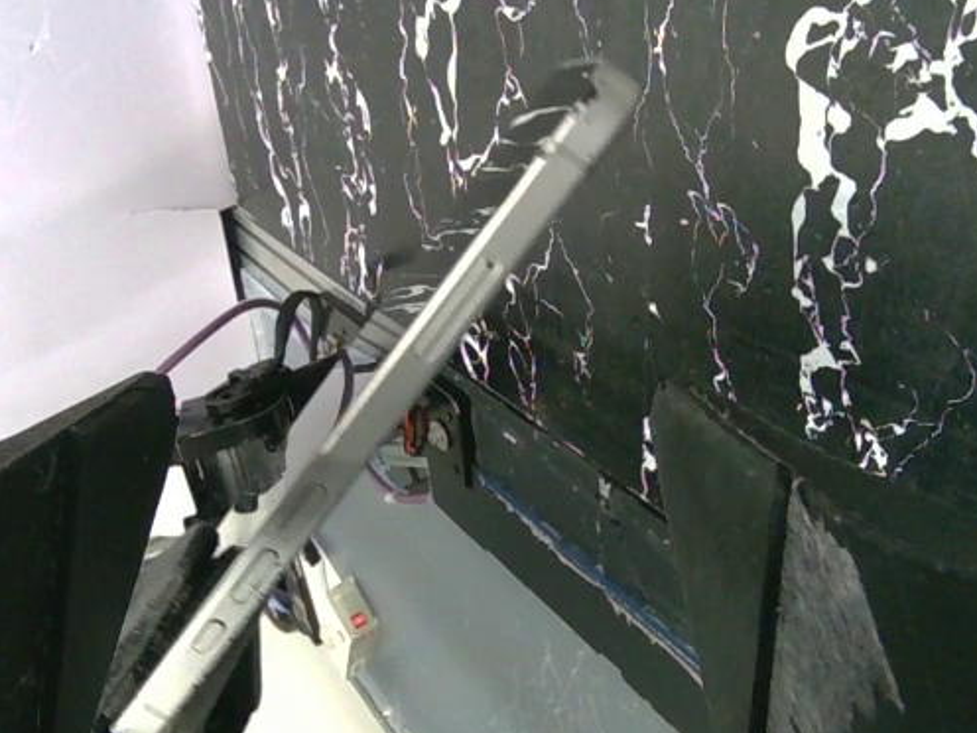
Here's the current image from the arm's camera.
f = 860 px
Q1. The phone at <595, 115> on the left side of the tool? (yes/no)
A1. No.

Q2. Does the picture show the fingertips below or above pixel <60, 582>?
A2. Above.

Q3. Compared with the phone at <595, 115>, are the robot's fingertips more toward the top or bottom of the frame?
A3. Bottom.

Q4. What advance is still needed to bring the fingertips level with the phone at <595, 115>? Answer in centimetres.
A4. About 1.6 centimetres.

